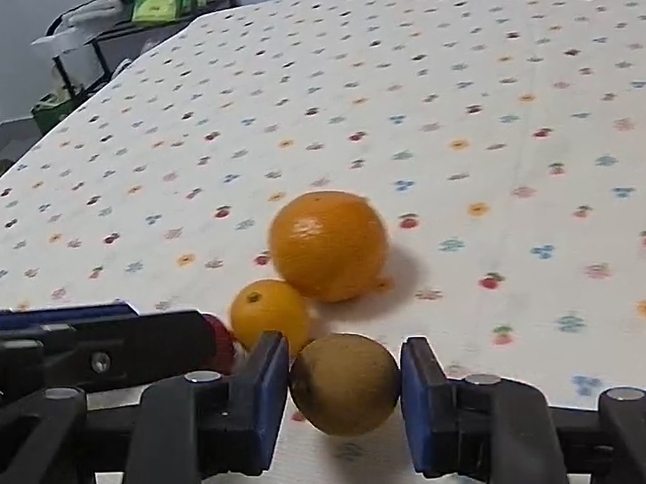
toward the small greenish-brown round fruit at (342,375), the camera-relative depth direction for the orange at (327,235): closer
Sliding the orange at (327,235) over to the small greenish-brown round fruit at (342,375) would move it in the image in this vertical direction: down.
